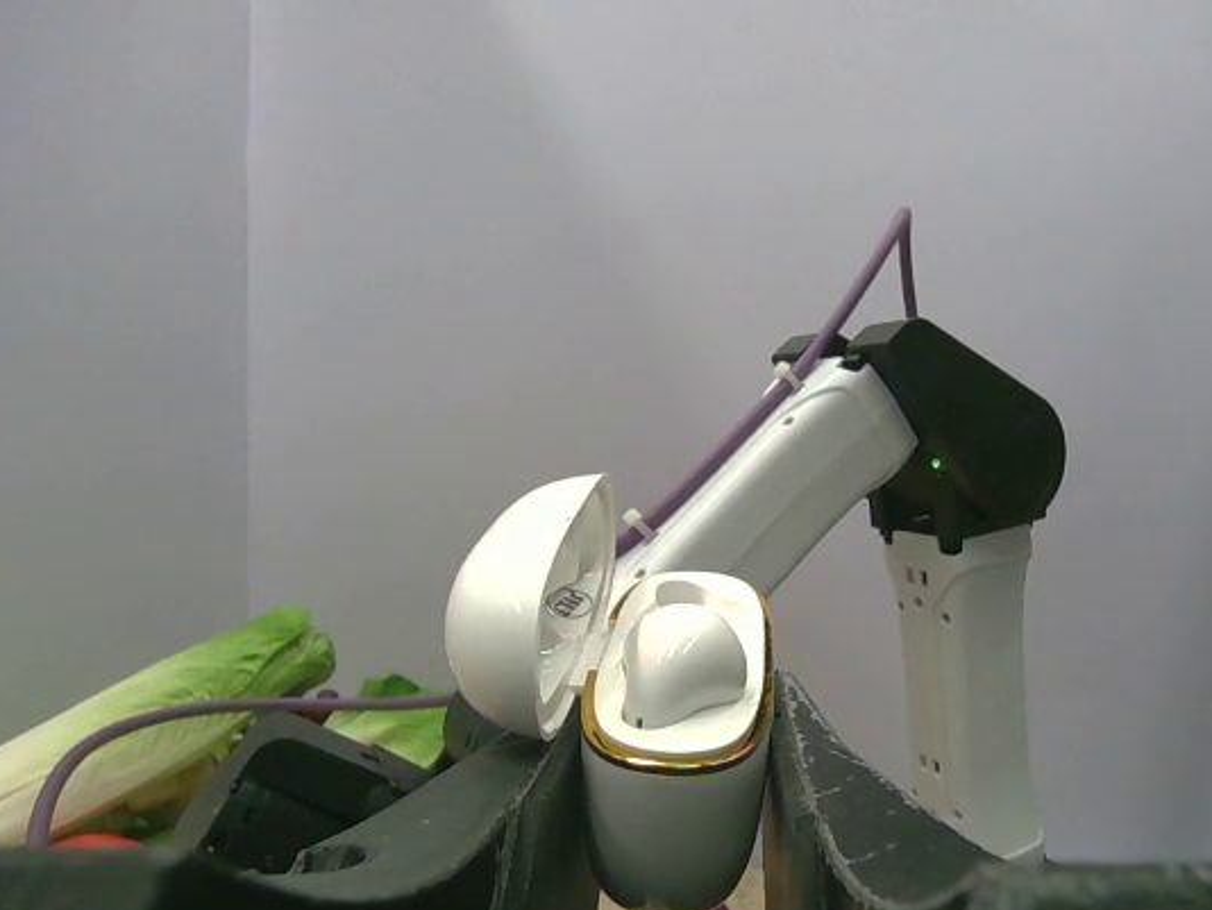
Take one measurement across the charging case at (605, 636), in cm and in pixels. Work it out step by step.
Real size ≈ 5.1 cm
Opposite edges: (512, 507), (753, 840)
Apparent size = √((753 − 512)² + (840 − 507)²) = 411 px
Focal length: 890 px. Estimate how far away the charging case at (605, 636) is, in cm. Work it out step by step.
Depth = focal length × real size / apparent size = 890 × 5.1 / 411 = 11.0 cm
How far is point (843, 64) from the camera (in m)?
0.768
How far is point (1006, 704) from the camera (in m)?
0.458
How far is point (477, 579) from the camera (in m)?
0.100
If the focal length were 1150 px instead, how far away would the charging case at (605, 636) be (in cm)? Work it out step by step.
Depth = focal length × real size / apparent size = 1150 × 5.1 / 411 = 14.3 cm
